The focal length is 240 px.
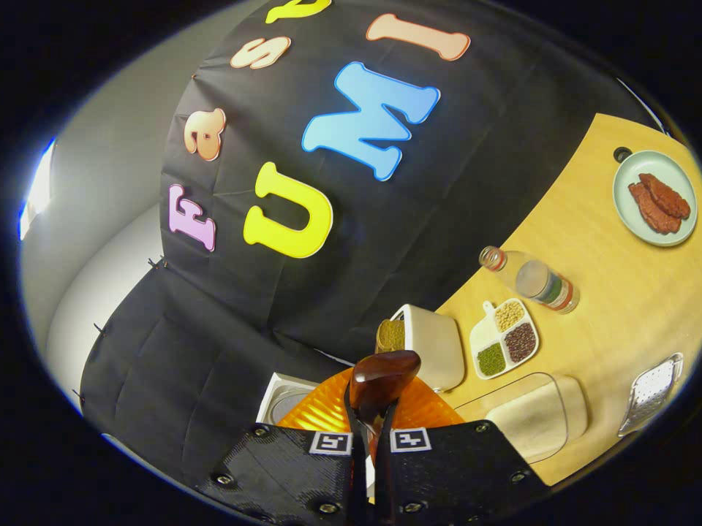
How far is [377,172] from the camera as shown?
59.8cm

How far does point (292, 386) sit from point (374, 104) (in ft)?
2.634

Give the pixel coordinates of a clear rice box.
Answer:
(534, 416)

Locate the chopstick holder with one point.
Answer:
(653,391)

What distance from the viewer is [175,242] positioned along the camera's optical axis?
859 mm

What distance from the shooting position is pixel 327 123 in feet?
1.787

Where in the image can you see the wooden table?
(615, 321)

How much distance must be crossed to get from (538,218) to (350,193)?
19.94 inches

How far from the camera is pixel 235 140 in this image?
0.628 meters

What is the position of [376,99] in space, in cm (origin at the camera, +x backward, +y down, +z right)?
(-47.2, -48.5, 5.5)

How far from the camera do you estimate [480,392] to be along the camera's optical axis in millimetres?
357

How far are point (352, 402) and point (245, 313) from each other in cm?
100.8

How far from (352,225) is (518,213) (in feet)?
1.660

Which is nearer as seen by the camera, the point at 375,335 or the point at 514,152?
the point at 514,152

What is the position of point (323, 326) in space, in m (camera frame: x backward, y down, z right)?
(-0.948, 0.298, -0.117)

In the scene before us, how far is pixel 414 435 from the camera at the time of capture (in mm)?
59

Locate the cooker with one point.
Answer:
[286, 398]

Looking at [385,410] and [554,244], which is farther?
[554,244]

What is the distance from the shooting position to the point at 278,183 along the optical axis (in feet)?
2.248

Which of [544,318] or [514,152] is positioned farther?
[514,152]

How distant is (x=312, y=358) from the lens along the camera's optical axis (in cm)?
102.4

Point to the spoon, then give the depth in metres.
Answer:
[381,380], 0.084 metres
